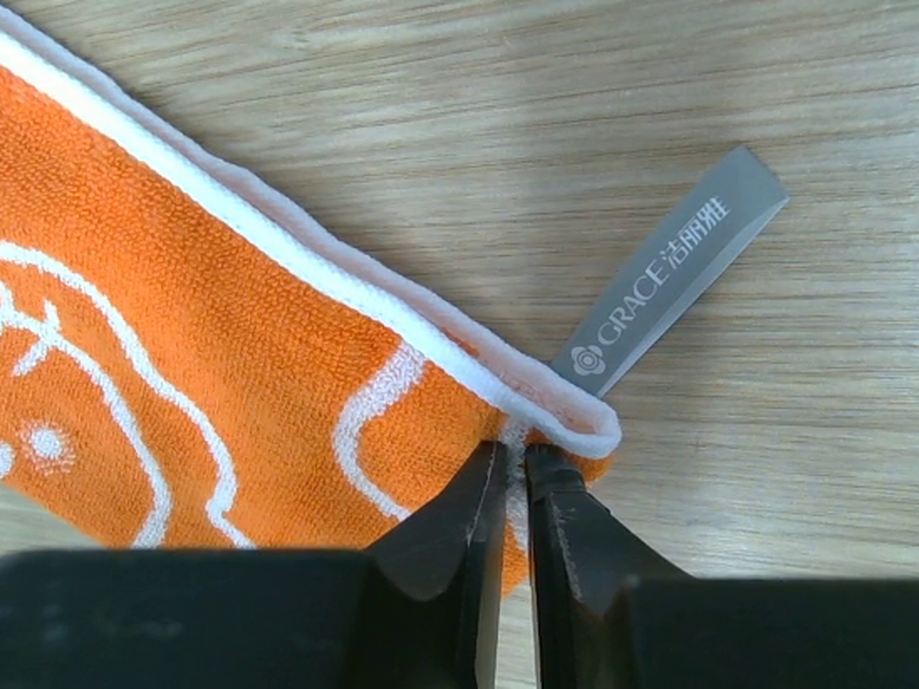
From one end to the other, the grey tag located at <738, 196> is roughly 5.4cm.
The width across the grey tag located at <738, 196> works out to 1.4cm.
